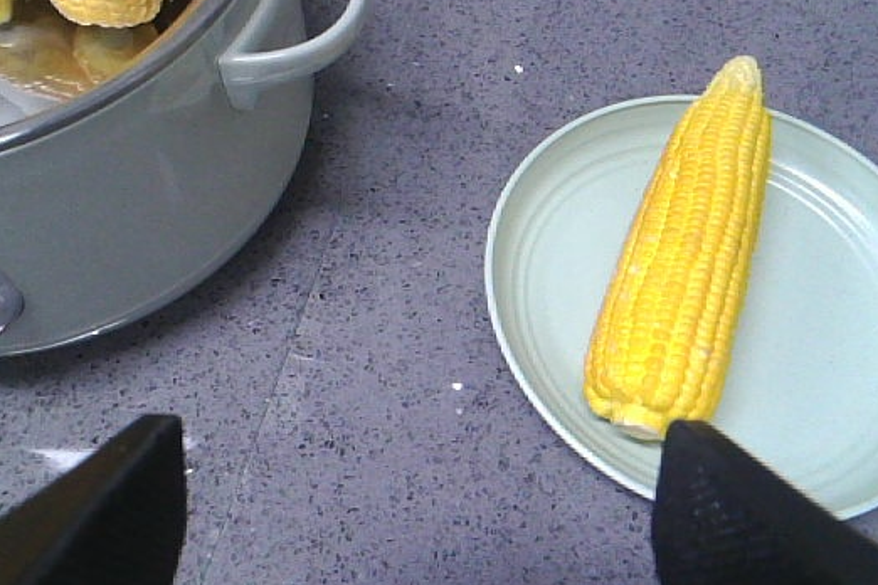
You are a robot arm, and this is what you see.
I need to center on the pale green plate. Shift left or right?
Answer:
Right.
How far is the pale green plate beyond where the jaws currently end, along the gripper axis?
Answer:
19.8cm.
